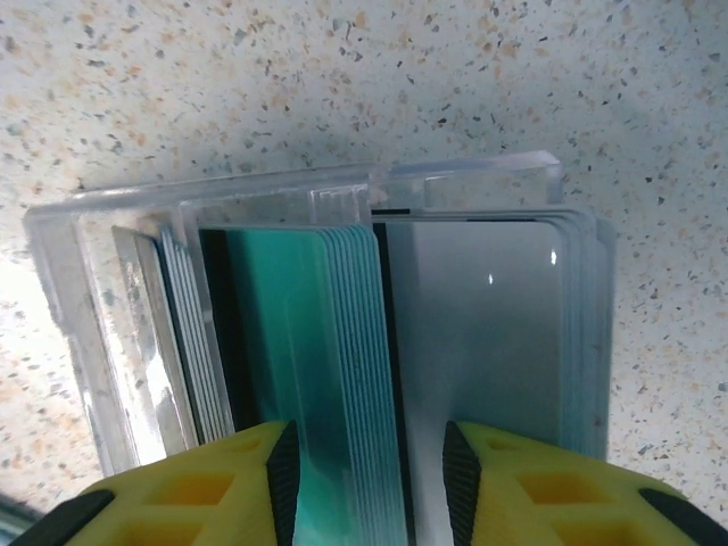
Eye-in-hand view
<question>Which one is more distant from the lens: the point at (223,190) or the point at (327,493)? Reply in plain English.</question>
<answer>Probably the point at (223,190).</answer>
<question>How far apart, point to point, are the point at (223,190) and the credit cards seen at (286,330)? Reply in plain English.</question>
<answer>I'd say 5.8 centimeters.</answer>
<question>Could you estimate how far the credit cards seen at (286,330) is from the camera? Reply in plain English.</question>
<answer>Looks like 9.1 centimeters.</answer>
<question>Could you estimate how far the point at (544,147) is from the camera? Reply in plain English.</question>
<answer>I'd say 13.8 centimeters.</answer>
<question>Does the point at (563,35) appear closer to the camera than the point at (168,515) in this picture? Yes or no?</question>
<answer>no</answer>
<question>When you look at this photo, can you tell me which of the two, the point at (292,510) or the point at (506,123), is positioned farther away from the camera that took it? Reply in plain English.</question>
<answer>The point at (506,123) is further.</answer>
